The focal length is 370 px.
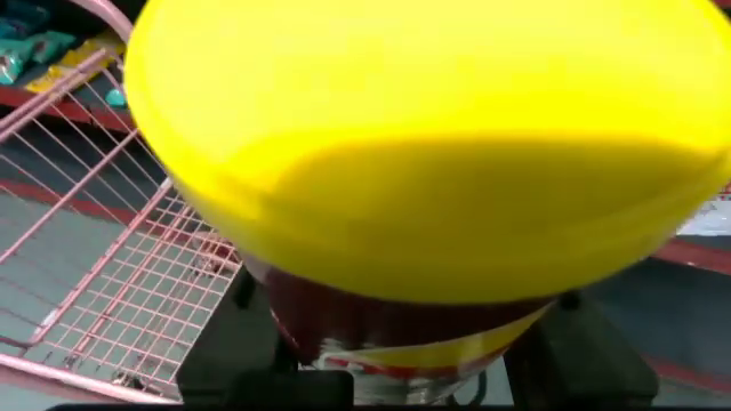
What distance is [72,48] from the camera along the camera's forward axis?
0.91 meters

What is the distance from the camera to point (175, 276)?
1.04 m

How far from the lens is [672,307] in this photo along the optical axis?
101.4cm

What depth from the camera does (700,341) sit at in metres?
0.97

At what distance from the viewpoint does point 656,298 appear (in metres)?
1.02

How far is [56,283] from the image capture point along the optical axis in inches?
43.50

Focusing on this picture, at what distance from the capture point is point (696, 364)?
0.94 metres

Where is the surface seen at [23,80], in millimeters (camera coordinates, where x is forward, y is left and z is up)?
(864, 803, 315)

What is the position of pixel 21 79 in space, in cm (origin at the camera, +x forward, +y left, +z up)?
(86.6, 80.9, 31.8)

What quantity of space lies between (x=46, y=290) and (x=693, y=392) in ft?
6.01

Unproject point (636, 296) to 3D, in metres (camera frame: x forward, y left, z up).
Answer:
(1.024, -0.737, -0.222)

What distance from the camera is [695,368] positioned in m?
0.94

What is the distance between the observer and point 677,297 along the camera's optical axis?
102.9 cm
